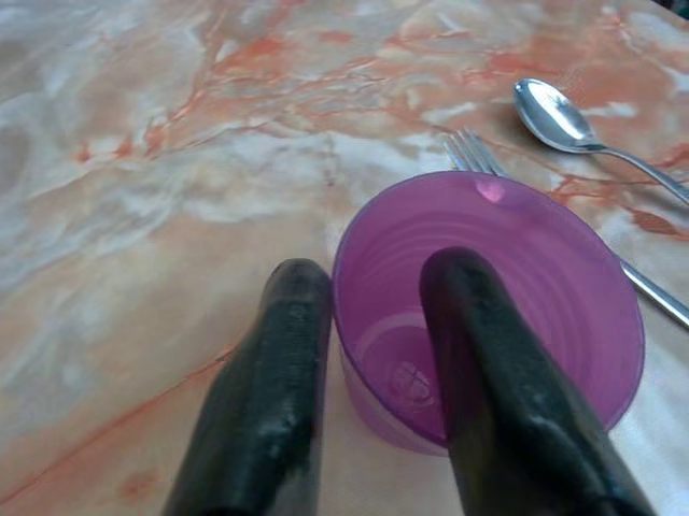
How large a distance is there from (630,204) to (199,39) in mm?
322

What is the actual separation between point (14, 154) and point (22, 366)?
0.15 m

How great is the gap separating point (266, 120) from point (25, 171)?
0.14m

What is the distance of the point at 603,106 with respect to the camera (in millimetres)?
285

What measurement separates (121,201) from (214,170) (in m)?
0.05

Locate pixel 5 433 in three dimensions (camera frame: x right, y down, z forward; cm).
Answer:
(-13.4, 7.0, 16.9)

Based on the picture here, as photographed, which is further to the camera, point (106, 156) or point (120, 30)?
point (120, 30)

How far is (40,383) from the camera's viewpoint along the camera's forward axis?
18.1 centimetres

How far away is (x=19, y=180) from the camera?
0.25 meters

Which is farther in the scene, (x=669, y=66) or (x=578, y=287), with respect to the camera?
(x=669, y=66)

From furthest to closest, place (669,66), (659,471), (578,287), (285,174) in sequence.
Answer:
(669,66), (285,174), (659,471), (578,287)

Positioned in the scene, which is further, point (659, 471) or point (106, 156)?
point (106, 156)

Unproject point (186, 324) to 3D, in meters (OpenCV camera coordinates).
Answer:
(-0.073, 0.031, 0.196)

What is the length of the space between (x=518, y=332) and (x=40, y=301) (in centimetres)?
21.8

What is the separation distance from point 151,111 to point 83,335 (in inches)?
6.31

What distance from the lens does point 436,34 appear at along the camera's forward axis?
338 mm

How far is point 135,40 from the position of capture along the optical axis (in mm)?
338

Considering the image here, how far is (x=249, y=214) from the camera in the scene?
0.759 ft

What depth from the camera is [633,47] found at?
32.8 cm

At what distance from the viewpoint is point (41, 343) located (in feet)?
0.62

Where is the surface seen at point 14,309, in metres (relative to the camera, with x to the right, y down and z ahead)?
(-0.156, 0.025, 0.201)

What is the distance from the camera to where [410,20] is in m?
0.35

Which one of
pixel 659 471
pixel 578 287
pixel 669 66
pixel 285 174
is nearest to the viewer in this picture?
pixel 578 287
